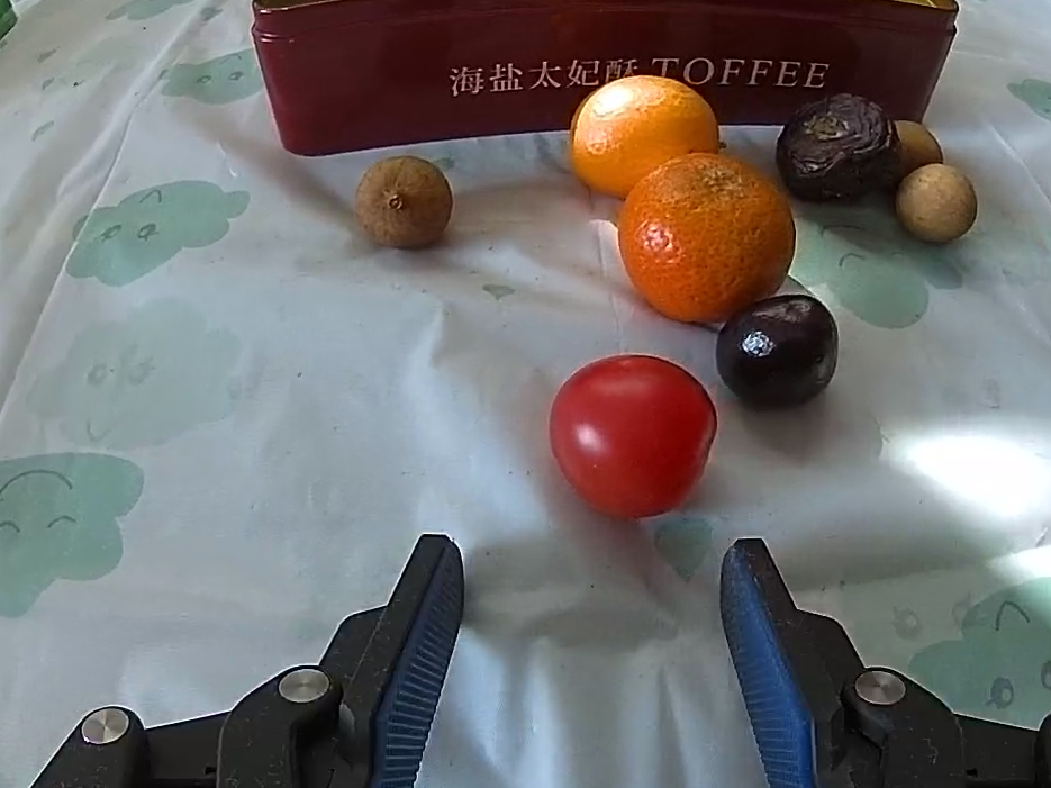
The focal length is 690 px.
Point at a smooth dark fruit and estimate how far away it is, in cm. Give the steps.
Pixel: (781, 345)
Endpoints: (716, 351), (836, 351)
Apparent size = 836 - 716 = 120 px
Real size ≈ 2.7 cm
Distance = focal length × real size / apparent size = 690 × 2.7 / 120 = 15.5 cm
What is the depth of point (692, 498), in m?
0.140
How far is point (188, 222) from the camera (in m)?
0.181
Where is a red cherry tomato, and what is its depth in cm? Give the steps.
Pixel: (631, 426)
Endpoints: (549, 410), (707, 458)
Apparent size = √((707 - 549)² + (458 - 410)²) = 165 px
Real size ≈ 3.0 cm
Distance = focal length × real size / apparent size = 690 × 3.0 / 165 = 12.5 cm
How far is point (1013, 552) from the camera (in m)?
0.135
